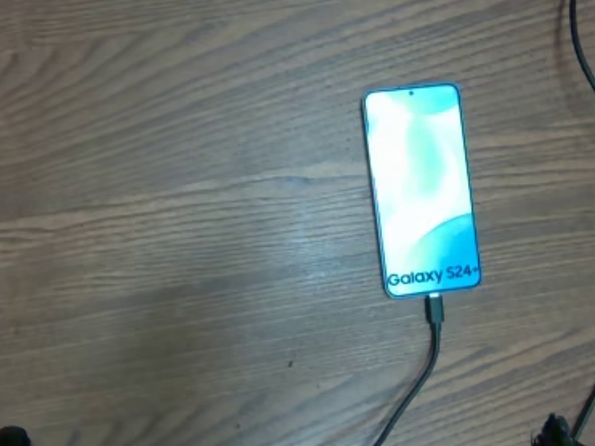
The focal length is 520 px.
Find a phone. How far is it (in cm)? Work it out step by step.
Location: (411, 113)
Endpoints: (409, 87), (433, 293)
Size in pixels = √((433 - 409)² + (293 - 87)²) = 207 px
Real size ≈ 15.8 cm
Distance from the camera = focal length × real size / size in pixels = 520 × 15.8 / 207 = 39.7 cm
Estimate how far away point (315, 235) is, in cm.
39.9
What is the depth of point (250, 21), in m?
0.40
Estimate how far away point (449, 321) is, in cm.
40.7
